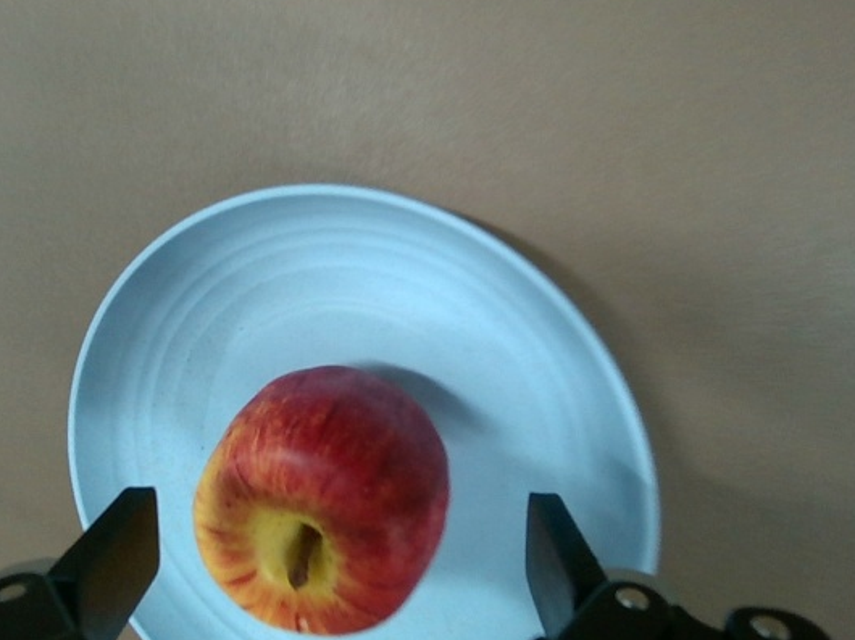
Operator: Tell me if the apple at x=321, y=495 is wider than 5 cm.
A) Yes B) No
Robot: A
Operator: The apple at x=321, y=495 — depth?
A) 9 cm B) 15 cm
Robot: B
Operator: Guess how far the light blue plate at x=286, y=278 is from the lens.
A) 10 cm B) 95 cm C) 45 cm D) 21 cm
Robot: D
